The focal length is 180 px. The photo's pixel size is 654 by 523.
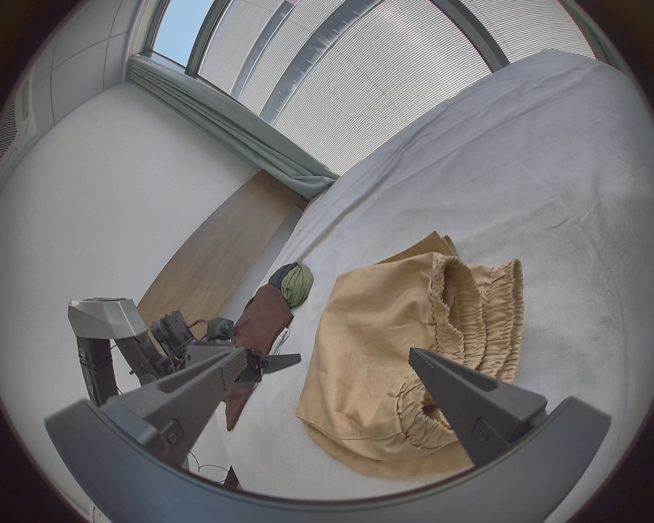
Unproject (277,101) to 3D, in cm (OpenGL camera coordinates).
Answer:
(-32.9, 107.9, -90.7)

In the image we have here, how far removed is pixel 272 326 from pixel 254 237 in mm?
774

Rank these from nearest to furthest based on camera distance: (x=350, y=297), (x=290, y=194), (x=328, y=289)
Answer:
(x=350, y=297), (x=328, y=289), (x=290, y=194)

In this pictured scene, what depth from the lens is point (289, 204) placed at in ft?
4.29

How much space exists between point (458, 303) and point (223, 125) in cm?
157.7

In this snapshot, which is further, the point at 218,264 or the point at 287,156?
the point at 287,156

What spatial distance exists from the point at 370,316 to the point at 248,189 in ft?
4.13

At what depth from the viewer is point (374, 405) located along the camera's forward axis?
5.38 inches

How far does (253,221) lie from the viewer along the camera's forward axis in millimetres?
1091

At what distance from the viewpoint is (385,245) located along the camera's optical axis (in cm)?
31.9

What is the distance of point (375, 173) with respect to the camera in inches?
24.62

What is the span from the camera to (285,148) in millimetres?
1077

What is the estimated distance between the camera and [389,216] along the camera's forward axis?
36.5 centimetres

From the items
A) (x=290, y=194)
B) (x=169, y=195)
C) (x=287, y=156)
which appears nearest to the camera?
(x=169, y=195)

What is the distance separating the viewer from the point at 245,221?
105.7cm

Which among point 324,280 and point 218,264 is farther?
point 218,264

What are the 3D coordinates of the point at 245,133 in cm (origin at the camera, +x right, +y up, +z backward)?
(-57.0, 90.9, -101.2)

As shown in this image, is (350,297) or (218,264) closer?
(350,297)

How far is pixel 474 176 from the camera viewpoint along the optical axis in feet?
0.73

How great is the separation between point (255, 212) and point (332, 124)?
0.78 metres

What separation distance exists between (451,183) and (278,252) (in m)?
1.05

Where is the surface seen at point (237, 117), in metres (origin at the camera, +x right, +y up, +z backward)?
(-0.617, 0.999, -0.932)

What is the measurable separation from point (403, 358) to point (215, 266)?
992 mm
